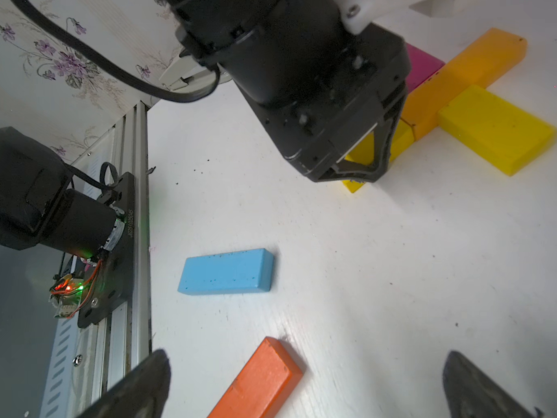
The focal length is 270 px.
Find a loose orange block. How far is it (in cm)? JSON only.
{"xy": [256, 393], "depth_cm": 16.4}
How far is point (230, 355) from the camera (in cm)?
19.9
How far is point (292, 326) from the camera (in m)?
0.186
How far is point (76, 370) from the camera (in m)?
0.269
